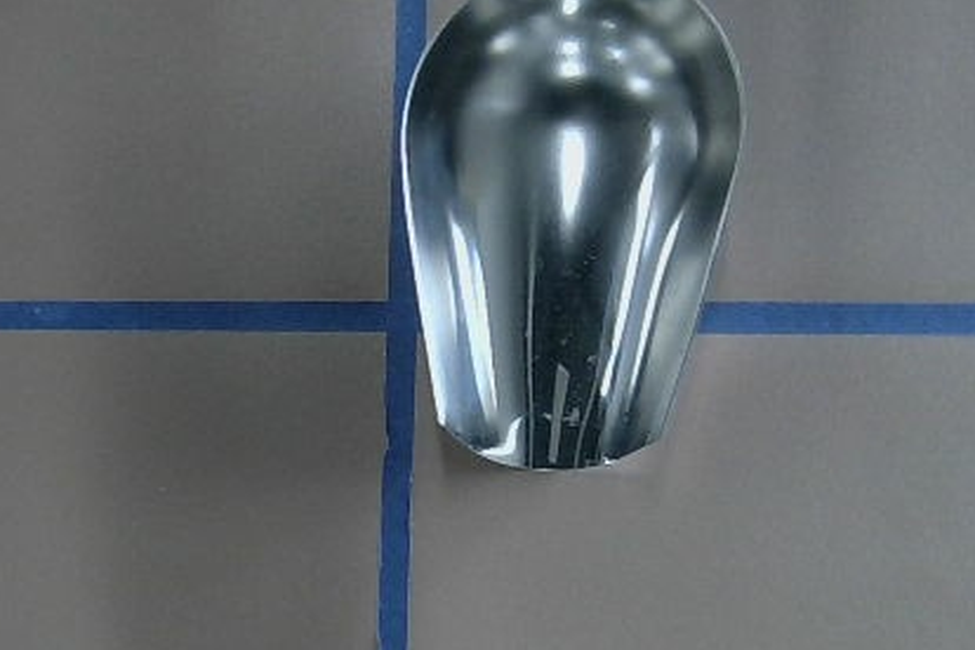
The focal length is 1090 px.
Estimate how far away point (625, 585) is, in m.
0.350
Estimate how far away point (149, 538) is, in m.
0.370
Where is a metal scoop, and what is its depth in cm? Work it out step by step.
Location: (573, 121)
Edge pixels: (406, 195), (726, 195)
Apparent size = 726 − 406 = 320 px
Real size ≈ 9.3 cm
Distance from the camera = focal length × real size ÷ apparent size = 1090 × 9.3 ÷ 320 = 31.7 cm
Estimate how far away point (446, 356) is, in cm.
33.3
